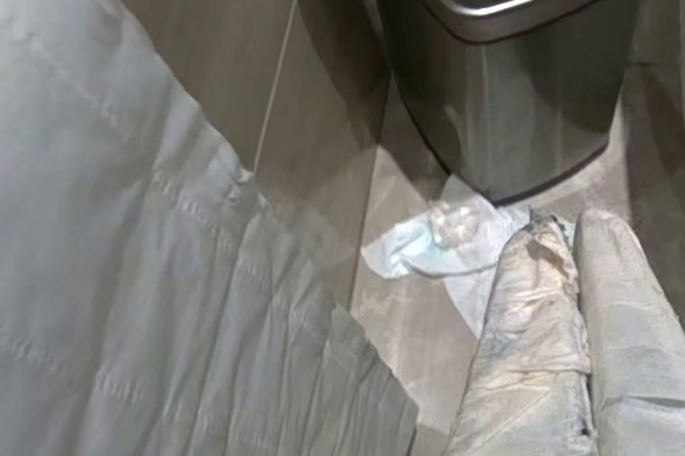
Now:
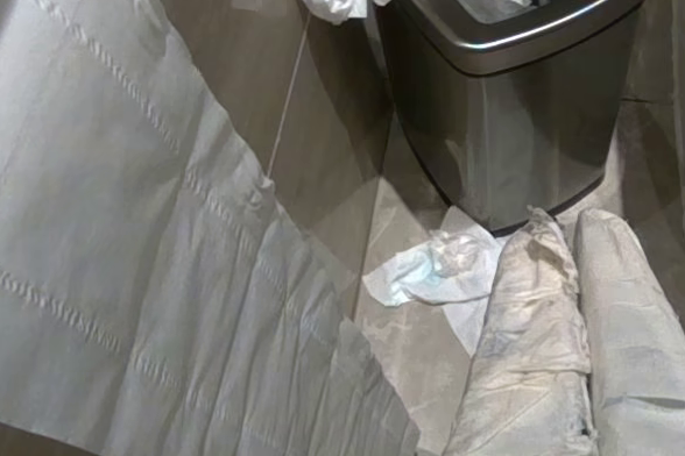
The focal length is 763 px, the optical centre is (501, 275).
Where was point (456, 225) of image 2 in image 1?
[456, 195]
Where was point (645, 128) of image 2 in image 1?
[651, 93]
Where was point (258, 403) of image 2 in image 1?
[244, 407]
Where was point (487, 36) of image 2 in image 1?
[486, 1]
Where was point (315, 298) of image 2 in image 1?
[304, 289]
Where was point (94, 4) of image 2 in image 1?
out of view
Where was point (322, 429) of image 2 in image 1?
[316, 423]
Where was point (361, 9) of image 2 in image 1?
out of view
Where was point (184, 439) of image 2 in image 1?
out of view
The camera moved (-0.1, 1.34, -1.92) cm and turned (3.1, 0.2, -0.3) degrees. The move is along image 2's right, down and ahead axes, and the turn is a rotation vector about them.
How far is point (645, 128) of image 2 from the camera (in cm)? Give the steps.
Match in image 1: (651, 93)
Lens distortion: small
Without the rotation = (651, 93) rotated by (-3.1, -0.2, 0.3) degrees = (647, 137)
Shift in y = 137 − 128 = 9 px, too small to triangulate
Depth ≈ 90.3 cm
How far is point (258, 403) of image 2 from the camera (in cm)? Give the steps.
Match in image 1: (244, 407)
Lens distortion: small
Without the rotation = (244, 407) rotated by (-3.1, -0.2, 0.3) degrees = (237, 449)
Shift in y = 449 − 403 = 46 px
Pixels from centre = 449 − 275 = 174 px
Depth = (focal length × move down − pixels from centre × move ahead) / shift = (763 × 1.34 − 174 × (-1.92)) / 46 = (1022.42 − (-334.08)) / 46 = 1356.5 / 46 = 29.5 cm
